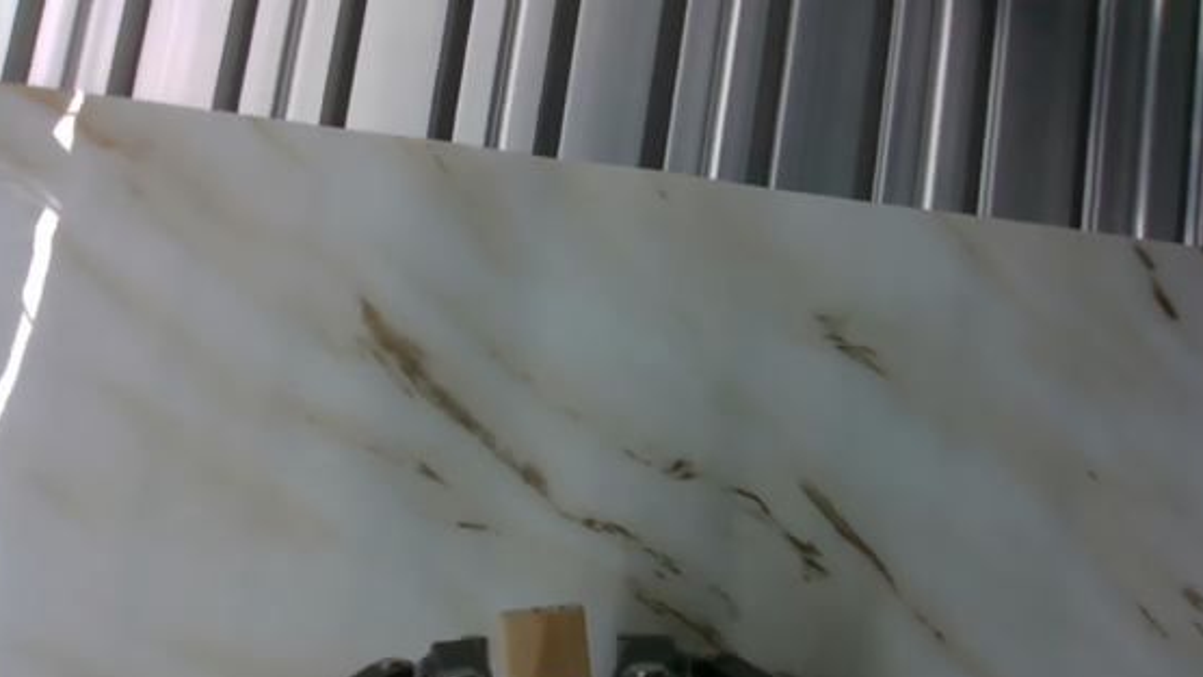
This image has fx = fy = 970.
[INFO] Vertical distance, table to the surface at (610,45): 0 mm
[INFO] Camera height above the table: 347 mm
